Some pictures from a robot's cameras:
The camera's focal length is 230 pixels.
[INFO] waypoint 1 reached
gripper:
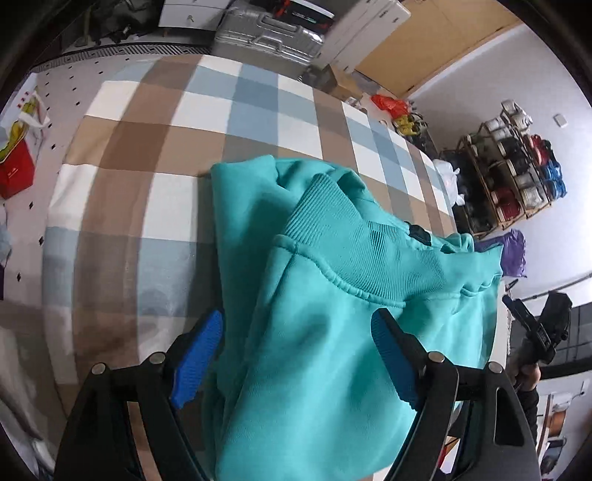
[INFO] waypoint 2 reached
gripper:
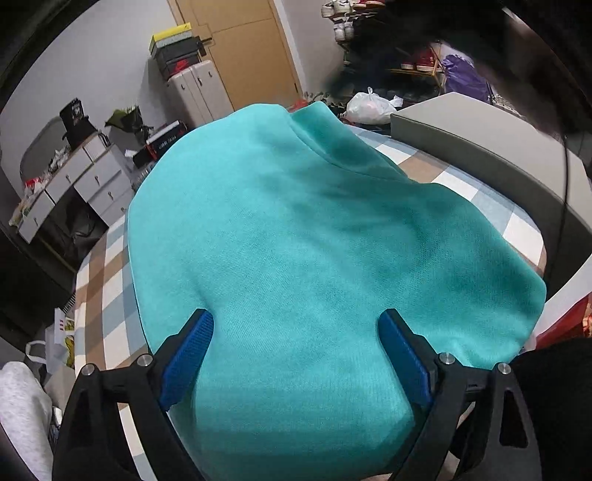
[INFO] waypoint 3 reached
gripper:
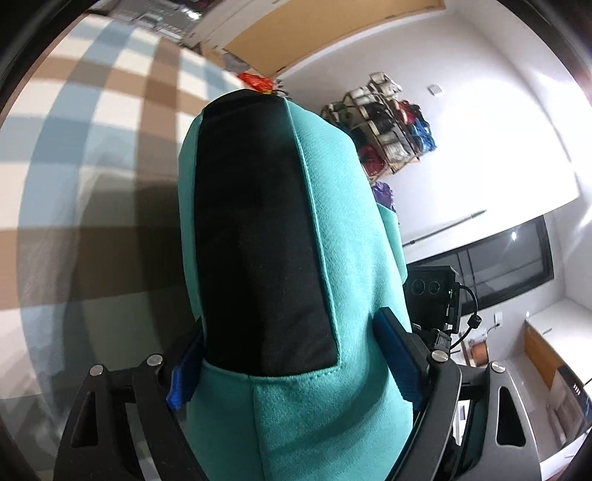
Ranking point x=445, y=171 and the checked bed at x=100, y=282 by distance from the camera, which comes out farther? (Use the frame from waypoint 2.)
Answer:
The checked bed at x=100, y=282
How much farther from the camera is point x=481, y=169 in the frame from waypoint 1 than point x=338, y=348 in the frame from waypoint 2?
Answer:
895 mm
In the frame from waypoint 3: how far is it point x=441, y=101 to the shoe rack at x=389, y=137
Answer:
632 mm
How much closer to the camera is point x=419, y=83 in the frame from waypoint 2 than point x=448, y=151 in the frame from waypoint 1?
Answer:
290 mm
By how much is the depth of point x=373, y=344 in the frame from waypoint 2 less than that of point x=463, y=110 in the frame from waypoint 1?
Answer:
1021 mm
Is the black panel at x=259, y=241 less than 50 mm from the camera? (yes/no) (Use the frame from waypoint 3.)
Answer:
No
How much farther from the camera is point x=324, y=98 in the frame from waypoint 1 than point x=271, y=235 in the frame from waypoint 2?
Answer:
127 mm
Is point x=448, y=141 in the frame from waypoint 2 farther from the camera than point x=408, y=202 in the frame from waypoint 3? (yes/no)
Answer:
No
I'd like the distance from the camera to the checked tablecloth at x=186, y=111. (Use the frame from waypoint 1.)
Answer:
162 mm
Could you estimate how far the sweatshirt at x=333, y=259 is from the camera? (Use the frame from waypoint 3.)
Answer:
100 mm
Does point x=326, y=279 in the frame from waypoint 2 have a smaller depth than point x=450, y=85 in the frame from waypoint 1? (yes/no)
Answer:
Yes
